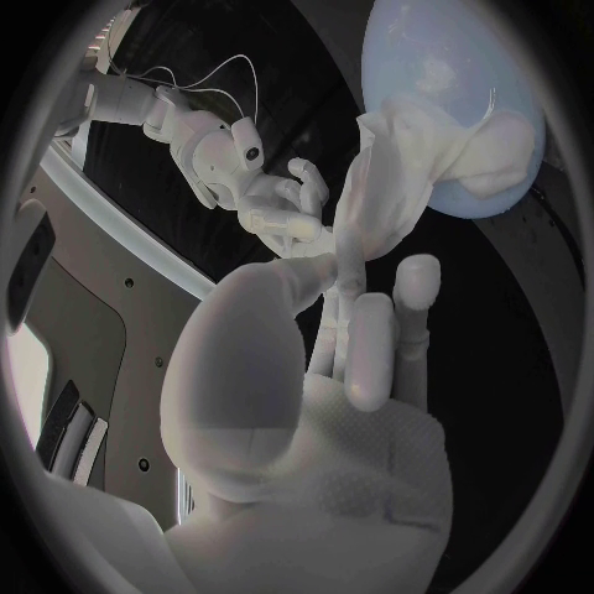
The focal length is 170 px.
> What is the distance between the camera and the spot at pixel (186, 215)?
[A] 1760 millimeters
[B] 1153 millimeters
[B]
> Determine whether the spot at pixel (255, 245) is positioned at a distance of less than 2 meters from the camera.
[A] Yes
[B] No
[A]
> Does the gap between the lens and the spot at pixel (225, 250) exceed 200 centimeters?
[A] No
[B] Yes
[A]
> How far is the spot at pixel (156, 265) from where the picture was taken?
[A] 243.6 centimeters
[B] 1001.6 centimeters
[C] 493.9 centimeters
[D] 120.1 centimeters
[D]
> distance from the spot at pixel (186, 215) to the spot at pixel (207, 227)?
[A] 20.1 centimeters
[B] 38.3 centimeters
[A]
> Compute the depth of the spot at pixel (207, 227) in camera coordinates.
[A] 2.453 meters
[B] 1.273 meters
[B]
